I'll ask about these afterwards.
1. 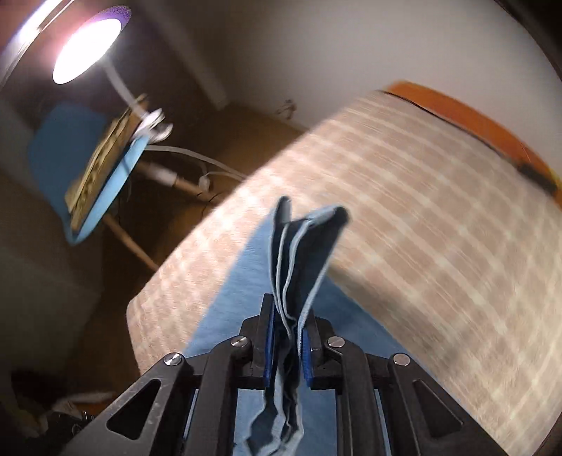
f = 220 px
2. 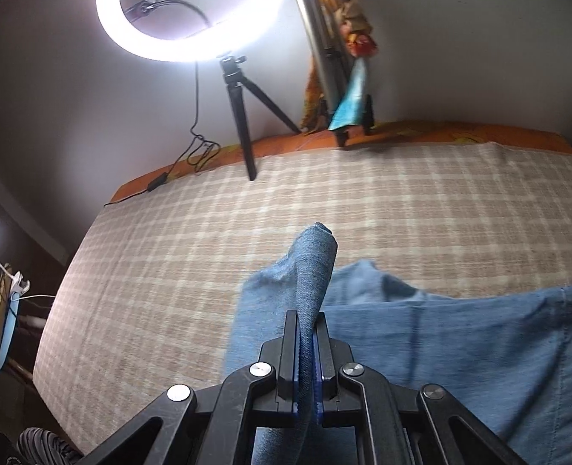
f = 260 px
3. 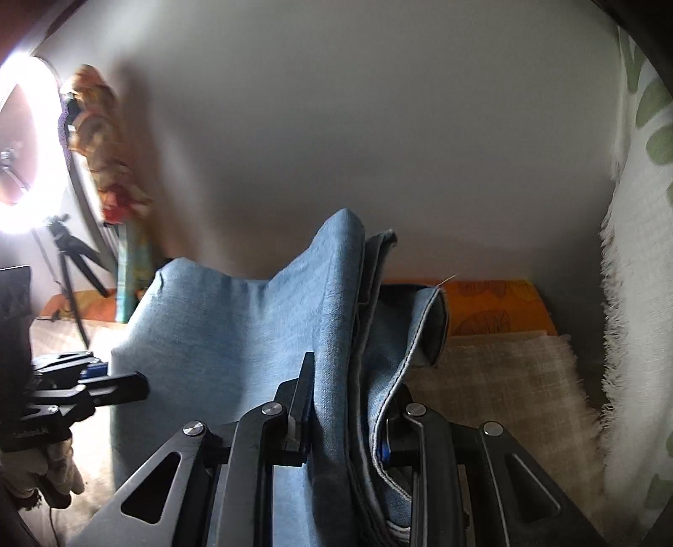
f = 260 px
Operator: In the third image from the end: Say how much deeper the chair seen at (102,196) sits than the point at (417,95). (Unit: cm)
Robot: 16.0 cm
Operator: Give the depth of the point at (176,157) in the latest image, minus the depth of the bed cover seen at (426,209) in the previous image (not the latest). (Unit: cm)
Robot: -8.3 cm
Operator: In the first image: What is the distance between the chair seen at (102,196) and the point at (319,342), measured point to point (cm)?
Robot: 57.6 cm
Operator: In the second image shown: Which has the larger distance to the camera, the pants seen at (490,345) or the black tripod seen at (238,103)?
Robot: The black tripod
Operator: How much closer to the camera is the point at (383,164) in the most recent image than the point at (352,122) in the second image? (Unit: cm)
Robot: 12.7 cm
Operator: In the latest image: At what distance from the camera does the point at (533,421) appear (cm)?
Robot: 15.8 cm
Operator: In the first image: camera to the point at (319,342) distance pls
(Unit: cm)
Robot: 7.5 cm
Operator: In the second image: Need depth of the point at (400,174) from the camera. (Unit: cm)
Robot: 33.4 cm
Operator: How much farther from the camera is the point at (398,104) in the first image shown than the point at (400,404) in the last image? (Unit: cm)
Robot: 15.2 cm
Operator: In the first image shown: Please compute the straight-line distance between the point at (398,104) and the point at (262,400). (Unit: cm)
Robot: 37.4 cm
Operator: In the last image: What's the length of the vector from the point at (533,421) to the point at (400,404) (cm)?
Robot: 18.4 cm
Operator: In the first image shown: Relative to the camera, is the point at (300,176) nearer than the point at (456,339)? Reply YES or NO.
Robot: NO
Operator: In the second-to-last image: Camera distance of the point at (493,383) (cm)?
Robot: 12.2 cm
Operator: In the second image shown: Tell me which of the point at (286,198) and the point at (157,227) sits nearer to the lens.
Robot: The point at (286,198)
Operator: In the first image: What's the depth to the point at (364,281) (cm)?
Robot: 15.5 cm
